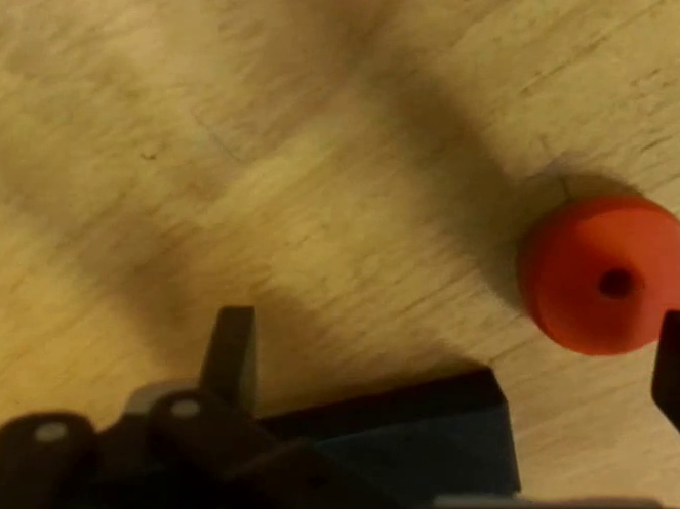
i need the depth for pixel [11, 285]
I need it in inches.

From the look of it, pixel [11, 285] is 6.4 inches from the camera.

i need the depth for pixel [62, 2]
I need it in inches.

From the look of it, pixel [62, 2] is 5.5 inches from the camera.

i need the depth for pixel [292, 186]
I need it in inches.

From the look of it, pixel [292, 186] is 6.2 inches from the camera.

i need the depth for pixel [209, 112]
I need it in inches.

From the look of it, pixel [209, 112] is 5.9 inches from the camera.

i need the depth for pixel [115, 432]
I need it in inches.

From the look of it, pixel [115, 432] is 4.6 inches from the camera.

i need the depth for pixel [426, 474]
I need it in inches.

From the look of it, pixel [426, 474] is 7.0 inches from the camera.

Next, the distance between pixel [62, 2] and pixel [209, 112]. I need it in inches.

Between pixel [62, 2] and pixel [209, 112], the distance is 1.3 inches.

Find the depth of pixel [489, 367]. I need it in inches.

In camera coordinates, pixel [489, 367] has a depth of 7.0 inches.

